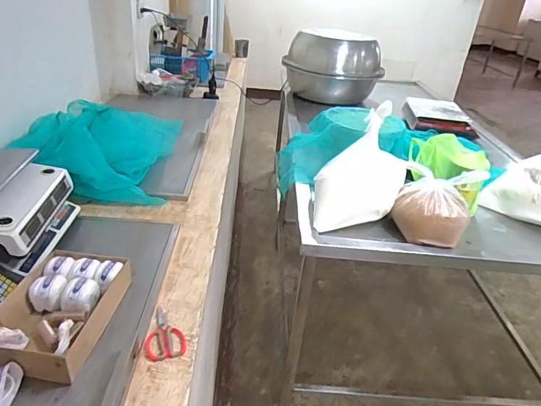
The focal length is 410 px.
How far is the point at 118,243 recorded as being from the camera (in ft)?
3.652

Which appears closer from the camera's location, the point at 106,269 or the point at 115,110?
the point at 106,269

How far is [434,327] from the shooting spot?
2.026m

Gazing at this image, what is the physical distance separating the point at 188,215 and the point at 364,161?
1.858 feet

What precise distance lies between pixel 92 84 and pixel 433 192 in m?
1.728

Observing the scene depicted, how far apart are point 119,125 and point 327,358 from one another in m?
1.307

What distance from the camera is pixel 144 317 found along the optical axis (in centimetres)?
89.2

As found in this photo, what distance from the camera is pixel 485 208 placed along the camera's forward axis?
55.79 inches

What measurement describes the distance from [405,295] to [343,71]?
1.275 m

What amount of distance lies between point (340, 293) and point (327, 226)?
3.536ft

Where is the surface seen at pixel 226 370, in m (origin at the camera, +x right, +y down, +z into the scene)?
(-0.178, 0.673, 1.646)

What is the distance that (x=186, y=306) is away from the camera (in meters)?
0.945

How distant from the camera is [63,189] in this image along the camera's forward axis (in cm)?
107.1

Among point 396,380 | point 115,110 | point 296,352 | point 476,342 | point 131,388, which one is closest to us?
point 131,388

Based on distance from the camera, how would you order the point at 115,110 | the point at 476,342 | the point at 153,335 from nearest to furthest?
the point at 153,335 → the point at 115,110 → the point at 476,342

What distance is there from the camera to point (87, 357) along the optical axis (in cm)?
77.1

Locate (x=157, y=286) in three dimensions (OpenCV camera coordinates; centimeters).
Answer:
(-27.4, 20.2, 98.3)

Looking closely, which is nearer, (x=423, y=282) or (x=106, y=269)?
(x=106, y=269)

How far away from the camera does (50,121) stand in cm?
134.3

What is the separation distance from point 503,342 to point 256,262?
4.148 feet

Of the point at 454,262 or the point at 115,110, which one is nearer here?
the point at 454,262

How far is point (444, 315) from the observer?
6.884 feet

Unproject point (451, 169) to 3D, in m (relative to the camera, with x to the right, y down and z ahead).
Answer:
(0.575, -0.108, 1.318)
